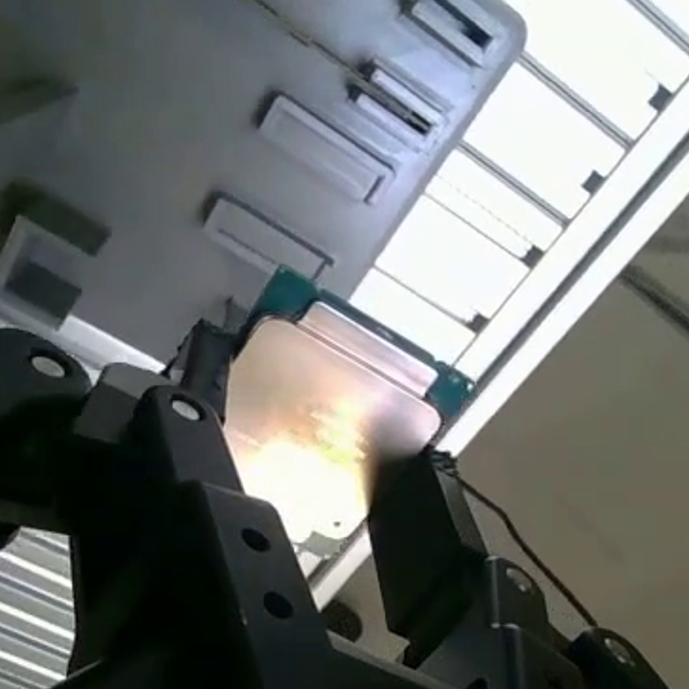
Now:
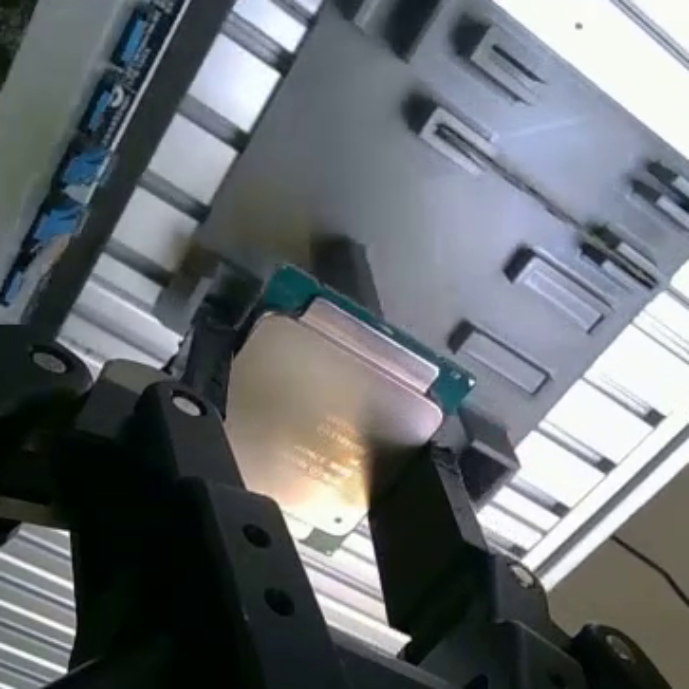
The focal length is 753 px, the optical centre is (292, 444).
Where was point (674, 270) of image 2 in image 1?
[465, 119]
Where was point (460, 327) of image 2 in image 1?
[214, 200]
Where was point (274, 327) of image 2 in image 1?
moved
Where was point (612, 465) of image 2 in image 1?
hidden
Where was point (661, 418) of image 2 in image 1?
[487, 323]
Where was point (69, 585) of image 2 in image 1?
out of view
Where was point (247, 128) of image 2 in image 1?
out of view
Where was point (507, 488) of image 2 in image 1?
hidden
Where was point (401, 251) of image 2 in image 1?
[125, 98]
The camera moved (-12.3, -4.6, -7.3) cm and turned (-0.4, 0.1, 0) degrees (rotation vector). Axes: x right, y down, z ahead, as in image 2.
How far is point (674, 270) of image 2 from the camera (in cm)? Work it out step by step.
In image 1: (465, 119)
Lens distortion: small
With the camera's turn undone = (465, 119) rotated by (0.4, -0.1, 0) degrees = (464, 113)
Parallax in x = 464 − 674 = -210 px
Pixels from centre = 464 − 292 = 172 px
Depth = (focal length × move right − pixels from centre × move ahead) ÷ parallax = (753 × (-12.3) − 172 × (-7.3)) ÷ (-210) = (-9261.9 − (-1255.6)) ÷ (-210) = -8006.3 ÷ (-210) = 38.1 cm
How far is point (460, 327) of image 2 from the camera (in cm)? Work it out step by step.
In image 1: (214, 200)
Lens distortion: small
With the camera's turn undone = (214, 200) rotated by (0.4, -0.1, 0) degrees = (212, 194)
Parallax in x = 212 − 460 = -248 px
Pixels from centre = 212 − 292 = -80 px
Depth = (focal length × move right − pixels from centre × move ahead) ÷ parallax = (753 × (-12.3) − (-80) × (-7.3)) ÷ (-248) = (-9261.9 − 584) ÷ (-248) = -9845.9 ÷ (-248) = 39.7 cm
